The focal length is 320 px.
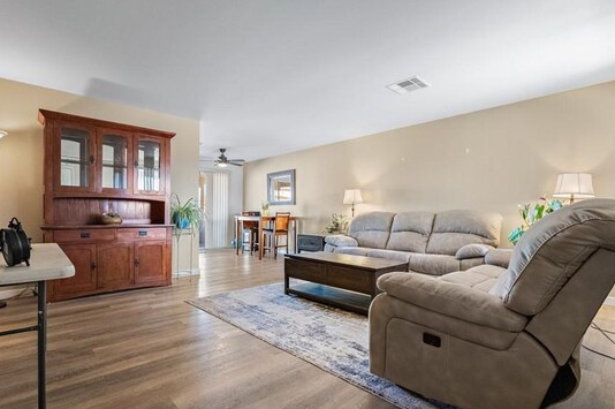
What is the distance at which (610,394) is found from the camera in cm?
182

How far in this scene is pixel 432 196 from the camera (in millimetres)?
5006

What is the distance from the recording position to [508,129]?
14.3 ft

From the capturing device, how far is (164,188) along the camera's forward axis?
13.6 ft

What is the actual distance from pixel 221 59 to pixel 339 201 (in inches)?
152

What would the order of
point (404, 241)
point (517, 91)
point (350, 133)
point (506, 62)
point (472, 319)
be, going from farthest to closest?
point (350, 133) > point (404, 241) > point (517, 91) > point (506, 62) > point (472, 319)

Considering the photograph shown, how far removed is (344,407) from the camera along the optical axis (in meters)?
1.57

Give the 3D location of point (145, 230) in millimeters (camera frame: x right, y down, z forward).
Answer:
(-2005, 329, 3818)

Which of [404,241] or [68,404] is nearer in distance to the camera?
[68,404]

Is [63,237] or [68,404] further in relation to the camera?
[63,237]

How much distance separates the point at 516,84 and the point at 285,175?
470 cm

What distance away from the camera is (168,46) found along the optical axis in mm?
2751

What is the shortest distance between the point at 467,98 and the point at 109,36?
3.86 m

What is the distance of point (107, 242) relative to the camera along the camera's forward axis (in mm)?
3497

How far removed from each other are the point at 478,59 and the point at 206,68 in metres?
2.56

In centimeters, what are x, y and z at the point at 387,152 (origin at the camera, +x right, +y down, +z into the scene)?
(134, -87, 560)

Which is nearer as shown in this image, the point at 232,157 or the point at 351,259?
the point at 351,259

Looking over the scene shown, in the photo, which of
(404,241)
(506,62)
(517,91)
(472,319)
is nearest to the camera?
(472,319)

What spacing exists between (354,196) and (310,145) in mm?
1684

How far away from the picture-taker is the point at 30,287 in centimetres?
337

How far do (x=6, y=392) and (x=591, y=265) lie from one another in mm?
2814

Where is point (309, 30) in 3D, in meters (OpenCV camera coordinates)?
(0.00, -1.35, 2.56)

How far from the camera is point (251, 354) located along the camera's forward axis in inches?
83.9
